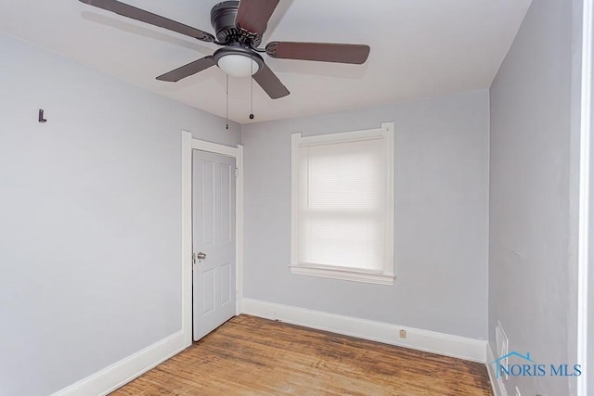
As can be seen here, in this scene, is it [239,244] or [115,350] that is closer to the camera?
[115,350]

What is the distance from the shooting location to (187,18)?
1554 millimetres

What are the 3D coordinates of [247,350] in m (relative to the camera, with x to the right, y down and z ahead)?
(-0.50, 1.54, 2.87)

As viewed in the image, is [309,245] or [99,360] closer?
[99,360]

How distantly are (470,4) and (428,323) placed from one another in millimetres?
2674

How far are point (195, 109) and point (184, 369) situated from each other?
256 centimetres

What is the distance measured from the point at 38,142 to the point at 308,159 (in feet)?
7.86

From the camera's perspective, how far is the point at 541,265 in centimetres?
126

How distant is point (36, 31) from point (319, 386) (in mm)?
3135

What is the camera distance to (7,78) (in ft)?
5.66

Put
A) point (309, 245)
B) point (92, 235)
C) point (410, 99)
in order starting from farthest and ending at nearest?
1. point (309, 245)
2. point (410, 99)
3. point (92, 235)

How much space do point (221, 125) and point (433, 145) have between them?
238 cm

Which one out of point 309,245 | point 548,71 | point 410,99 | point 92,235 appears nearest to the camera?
point 548,71

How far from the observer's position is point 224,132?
348cm

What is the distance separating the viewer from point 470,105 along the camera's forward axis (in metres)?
2.64

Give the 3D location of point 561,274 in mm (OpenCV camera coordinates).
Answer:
(976, 285, 1048)

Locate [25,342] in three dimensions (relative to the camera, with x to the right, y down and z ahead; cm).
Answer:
(-172, 92, 180)

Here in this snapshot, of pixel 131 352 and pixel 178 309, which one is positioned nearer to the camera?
pixel 131 352

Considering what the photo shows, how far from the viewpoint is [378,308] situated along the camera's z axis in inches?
120

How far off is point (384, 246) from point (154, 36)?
2.67m

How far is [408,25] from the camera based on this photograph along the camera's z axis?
162 centimetres

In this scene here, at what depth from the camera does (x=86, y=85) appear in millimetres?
2123

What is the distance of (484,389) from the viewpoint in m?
2.27
